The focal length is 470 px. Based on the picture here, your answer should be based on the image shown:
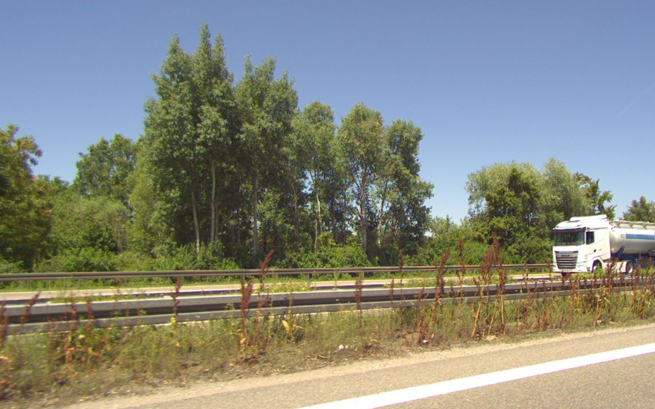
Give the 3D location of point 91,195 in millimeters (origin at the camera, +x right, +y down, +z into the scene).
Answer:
(-28228, -1030, 58343)

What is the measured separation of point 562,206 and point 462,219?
963 centimetres

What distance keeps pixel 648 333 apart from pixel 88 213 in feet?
180

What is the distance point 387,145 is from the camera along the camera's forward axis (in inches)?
1421

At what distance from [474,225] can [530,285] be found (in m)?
37.7

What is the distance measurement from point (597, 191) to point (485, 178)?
13.9 meters

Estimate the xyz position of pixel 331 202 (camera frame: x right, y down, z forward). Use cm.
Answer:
(38, -16, 4184)

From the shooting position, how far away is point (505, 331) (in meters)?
7.49

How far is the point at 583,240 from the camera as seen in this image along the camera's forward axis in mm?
30509

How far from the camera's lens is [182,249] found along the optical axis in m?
28.5

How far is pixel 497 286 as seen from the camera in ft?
25.6

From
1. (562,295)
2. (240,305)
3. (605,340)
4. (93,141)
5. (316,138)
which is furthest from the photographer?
(93,141)

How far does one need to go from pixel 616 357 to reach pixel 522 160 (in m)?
45.6

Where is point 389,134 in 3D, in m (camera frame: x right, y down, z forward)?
(4.73, -5.05, 35.41)

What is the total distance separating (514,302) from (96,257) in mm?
23673

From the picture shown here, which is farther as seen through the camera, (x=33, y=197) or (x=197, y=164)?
(x=197, y=164)

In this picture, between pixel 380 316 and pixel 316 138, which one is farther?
pixel 316 138

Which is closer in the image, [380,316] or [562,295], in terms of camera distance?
[380,316]

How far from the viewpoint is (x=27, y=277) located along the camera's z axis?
23.1 metres

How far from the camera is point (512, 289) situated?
878 centimetres

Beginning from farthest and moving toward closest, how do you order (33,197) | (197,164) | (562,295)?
(197,164) > (33,197) > (562,295)

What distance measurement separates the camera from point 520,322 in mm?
8391

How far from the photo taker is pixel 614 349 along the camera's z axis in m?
6.11
